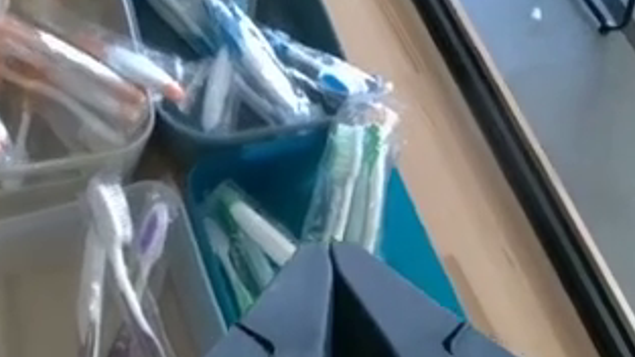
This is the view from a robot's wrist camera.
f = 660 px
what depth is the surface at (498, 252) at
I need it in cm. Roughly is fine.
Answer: roughly 47 centimeters
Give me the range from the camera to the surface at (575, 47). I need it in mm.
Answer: roughly 1817 millimeters
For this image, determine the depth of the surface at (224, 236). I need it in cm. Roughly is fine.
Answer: roughly 38 centimeters
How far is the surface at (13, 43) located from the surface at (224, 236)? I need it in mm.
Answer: roughly 167 millimeters
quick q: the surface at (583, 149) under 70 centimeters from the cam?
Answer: no
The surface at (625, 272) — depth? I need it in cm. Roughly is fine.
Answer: roughly 153 centimeters
